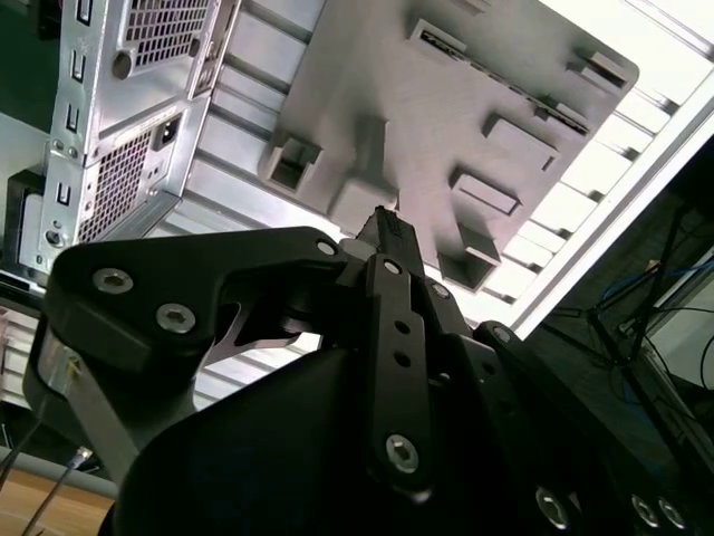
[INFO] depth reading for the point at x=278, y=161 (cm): 33
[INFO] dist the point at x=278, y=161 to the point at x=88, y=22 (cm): 17
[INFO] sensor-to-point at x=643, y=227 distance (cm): 124
